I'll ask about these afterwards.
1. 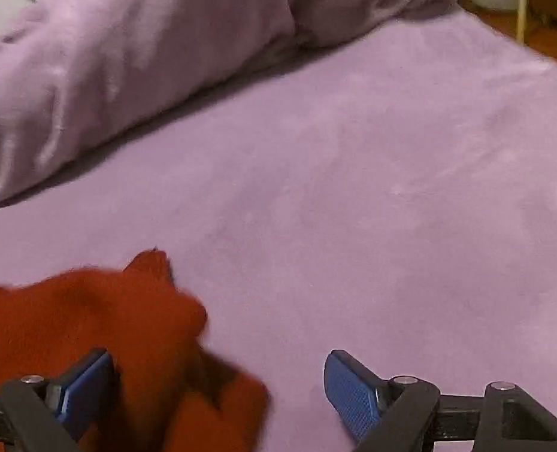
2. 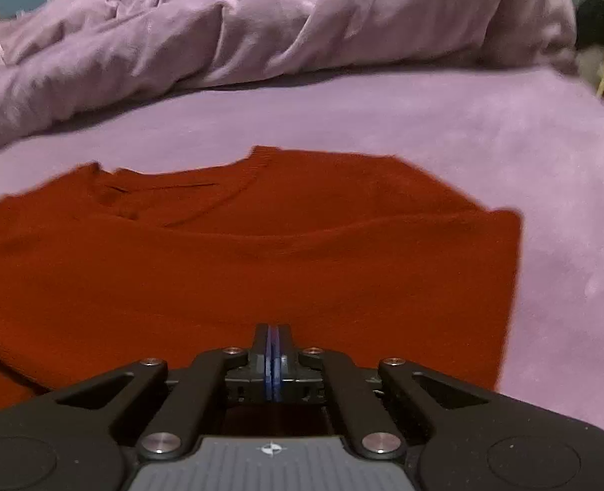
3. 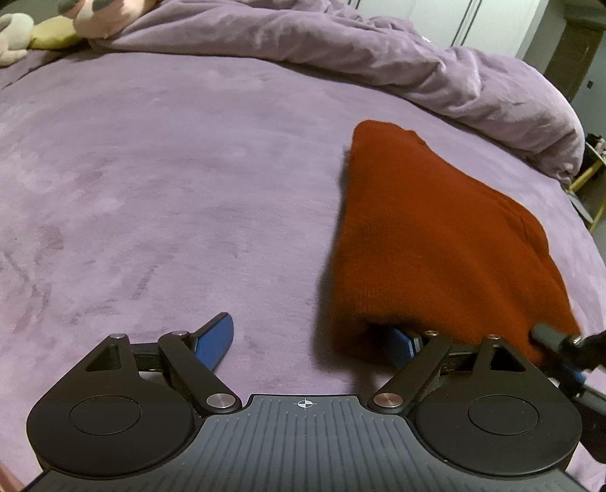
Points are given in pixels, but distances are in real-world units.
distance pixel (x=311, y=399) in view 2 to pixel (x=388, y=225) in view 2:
128 mm.
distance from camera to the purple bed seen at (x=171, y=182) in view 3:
228 mm.
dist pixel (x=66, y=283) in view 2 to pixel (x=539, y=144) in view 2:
386 mm.
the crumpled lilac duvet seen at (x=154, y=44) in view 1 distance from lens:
398 mm.
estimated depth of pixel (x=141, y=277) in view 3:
167 mm.
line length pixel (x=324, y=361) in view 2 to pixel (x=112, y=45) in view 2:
525 mm.
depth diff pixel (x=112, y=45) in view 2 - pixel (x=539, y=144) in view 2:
142 mm.
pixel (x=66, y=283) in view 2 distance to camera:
192 mm.
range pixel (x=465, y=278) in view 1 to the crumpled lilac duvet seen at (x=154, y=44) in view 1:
351 mm.
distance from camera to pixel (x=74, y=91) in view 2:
445 mm.
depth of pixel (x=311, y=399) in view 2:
94 mm.
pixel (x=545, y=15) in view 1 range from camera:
1527 mm.
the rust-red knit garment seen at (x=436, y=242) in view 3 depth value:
158 mm.
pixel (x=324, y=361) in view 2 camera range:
98 mm.
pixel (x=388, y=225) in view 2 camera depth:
202 mm.
